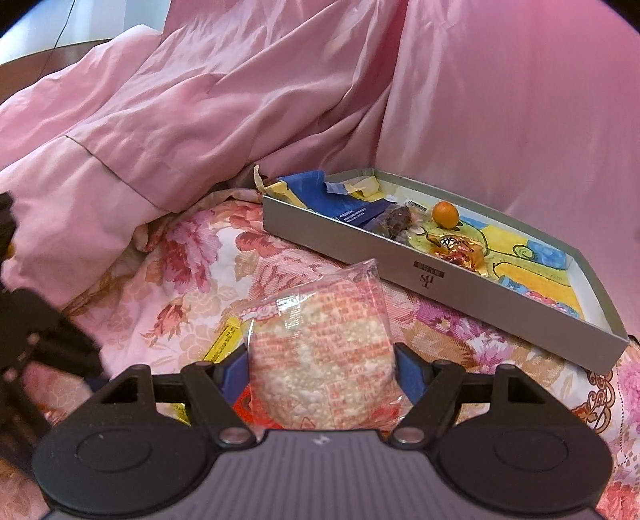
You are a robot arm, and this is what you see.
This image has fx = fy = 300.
What's the grasp width for the small orange?
35 mm
Which is farther from the spot the photo was taken from, the blue packet or the gold-wrapped sweet?
The blue packet is farther.
